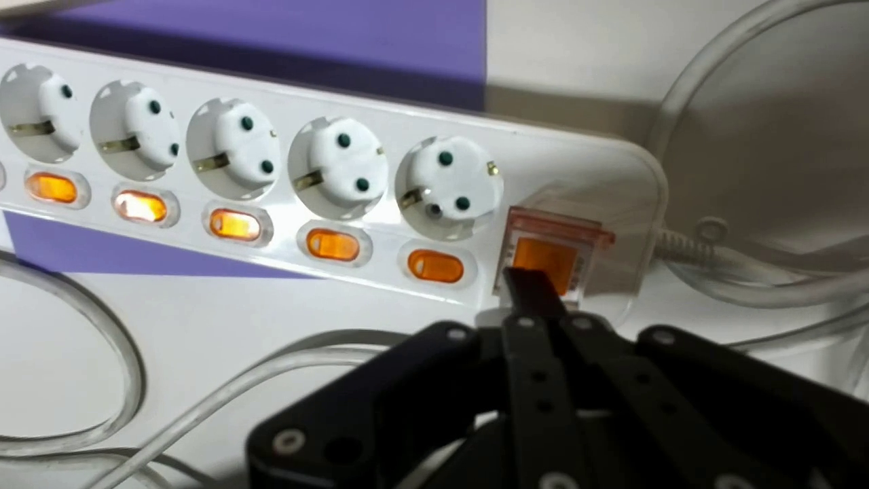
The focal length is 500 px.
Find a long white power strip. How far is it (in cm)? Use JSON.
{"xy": [312, 182], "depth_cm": 20.1}
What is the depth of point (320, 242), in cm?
19.8
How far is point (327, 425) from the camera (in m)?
0.089
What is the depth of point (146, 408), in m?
0.293
